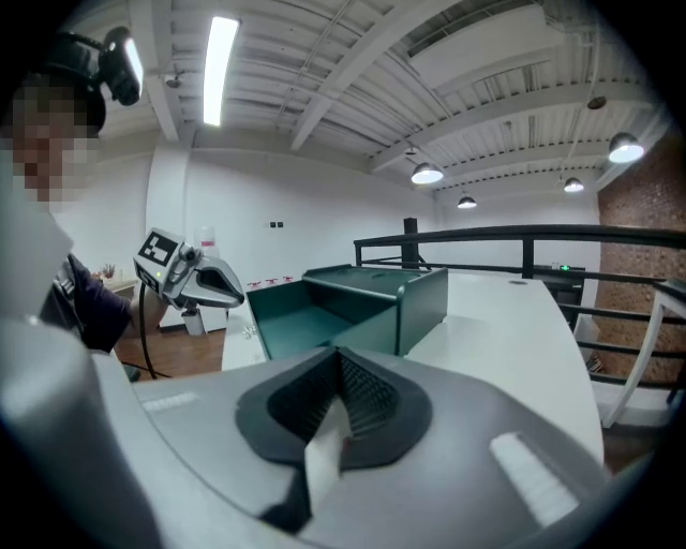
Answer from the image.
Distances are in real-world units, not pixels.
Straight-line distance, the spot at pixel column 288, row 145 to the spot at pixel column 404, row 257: 2.58 metres.
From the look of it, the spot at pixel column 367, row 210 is 3.10 metres from the camera.
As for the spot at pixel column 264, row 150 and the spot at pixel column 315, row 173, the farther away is the spot at pixel column 315, row 173.
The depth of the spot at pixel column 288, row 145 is 2.21 metres.
